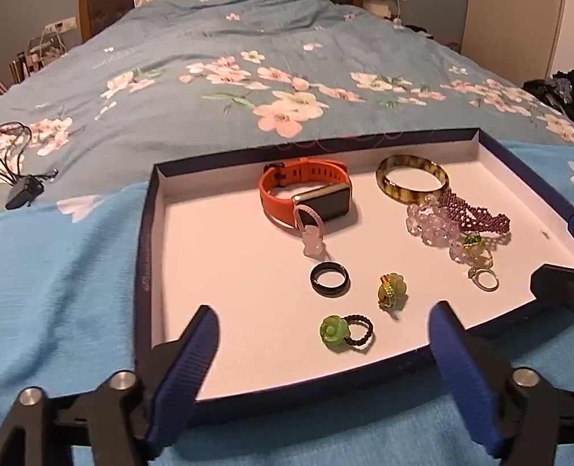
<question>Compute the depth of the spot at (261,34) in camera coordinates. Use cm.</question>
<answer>112.6cm</answer>
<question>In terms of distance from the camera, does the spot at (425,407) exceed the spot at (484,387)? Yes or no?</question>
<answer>yes</answer>
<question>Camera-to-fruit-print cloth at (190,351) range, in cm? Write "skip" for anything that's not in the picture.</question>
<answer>skip</answer>
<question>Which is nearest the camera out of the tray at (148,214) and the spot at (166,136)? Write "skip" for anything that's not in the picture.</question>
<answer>the tray at (148,214)</answer>
